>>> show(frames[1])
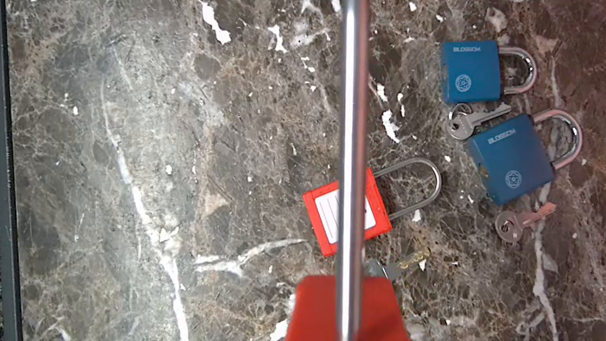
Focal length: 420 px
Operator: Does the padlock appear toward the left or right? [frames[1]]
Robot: right
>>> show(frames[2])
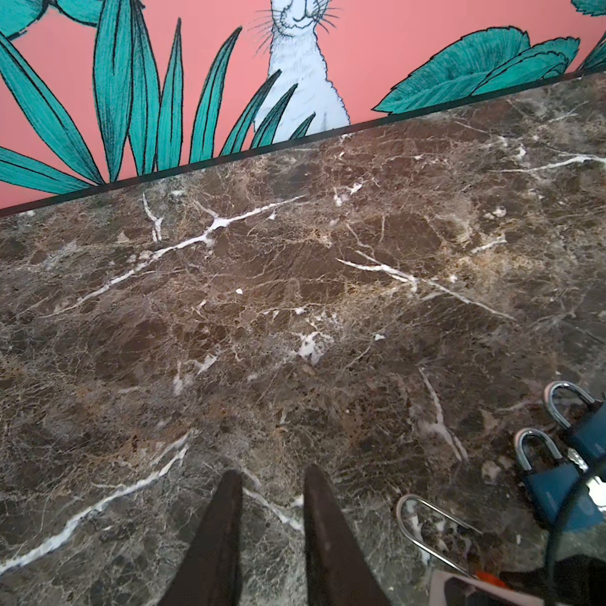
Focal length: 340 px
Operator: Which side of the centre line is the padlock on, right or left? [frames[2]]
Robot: right
